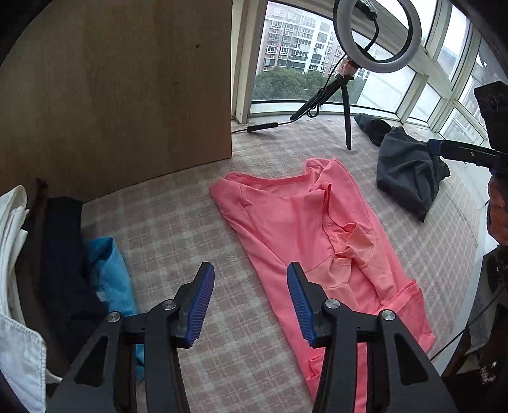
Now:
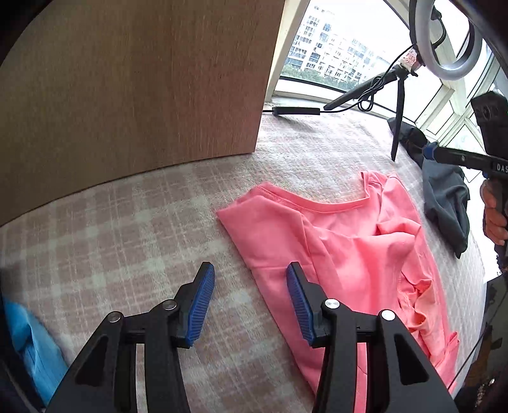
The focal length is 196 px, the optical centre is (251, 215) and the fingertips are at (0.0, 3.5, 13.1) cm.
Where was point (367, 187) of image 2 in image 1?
[308, 169]
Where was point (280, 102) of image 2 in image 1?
[255, 121]
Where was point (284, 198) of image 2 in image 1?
[242, 177]
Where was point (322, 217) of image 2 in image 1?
[268, 187]
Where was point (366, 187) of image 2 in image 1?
[306, 169]
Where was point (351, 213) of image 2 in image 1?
[291, 184]
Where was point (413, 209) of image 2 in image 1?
[348, 180]
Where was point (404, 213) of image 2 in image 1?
[340, 182]
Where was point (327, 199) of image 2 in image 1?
[276, 179]
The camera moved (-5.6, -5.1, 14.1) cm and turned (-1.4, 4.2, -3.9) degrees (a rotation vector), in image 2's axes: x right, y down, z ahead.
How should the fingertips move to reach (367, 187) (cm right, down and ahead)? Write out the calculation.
Match in image 1: (308, 169)
Lens distortion: too large to triangulate
Estimated depth ≈ 20.5 cm
Right of the camera ≈ 14.1 cm
Down from the camera ≈ -3.4 cm
From the fingertips = (right, down, depth) - fingertips = (14.1, -3.4, 20.5) - (0.0, 3.5, 13.1) = (14.1, -6.9, 7.4) cm
Is that point where the fingertips would close? no
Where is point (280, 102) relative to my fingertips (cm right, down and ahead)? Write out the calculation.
Match in image 1: (255, 121)
Lens distortion: too large to triangulate
Estimated depth ≈ 27.9 cm
Right of the camera ≈ 4.8 cm
Down from the camera ≈ -18.4 cm
From the fingertips = (right, down, depth) - fingertips = (4.8, -18.4, 27.9) - (0.0, 3.5, 13.1) = (4.8, -21.9, 14.8) cm
Is that point where the fingertips would close? no
